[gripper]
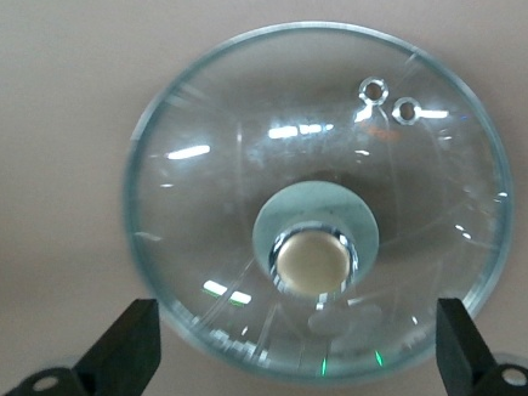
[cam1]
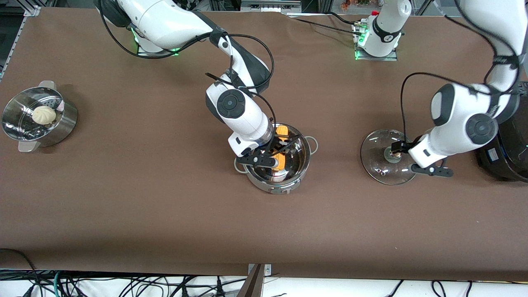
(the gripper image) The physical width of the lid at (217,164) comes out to 237 mm.
